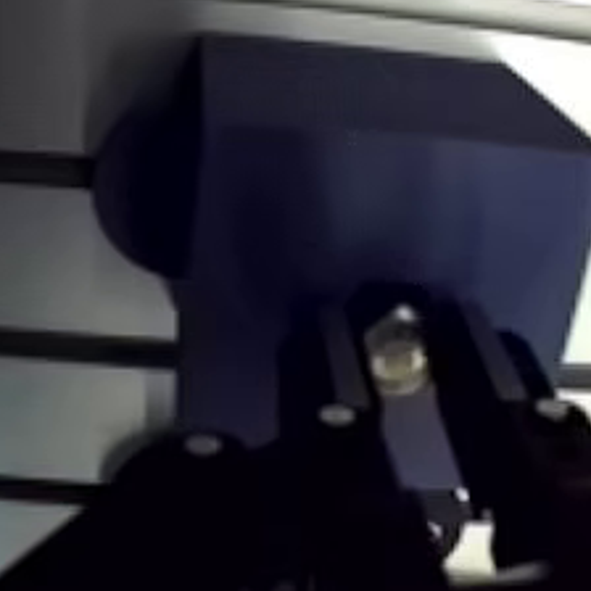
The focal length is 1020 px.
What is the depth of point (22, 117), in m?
0.24
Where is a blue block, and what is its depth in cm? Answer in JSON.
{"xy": [397, 170], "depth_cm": 17.6}
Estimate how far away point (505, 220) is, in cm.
18.1
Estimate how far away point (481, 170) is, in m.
0.18
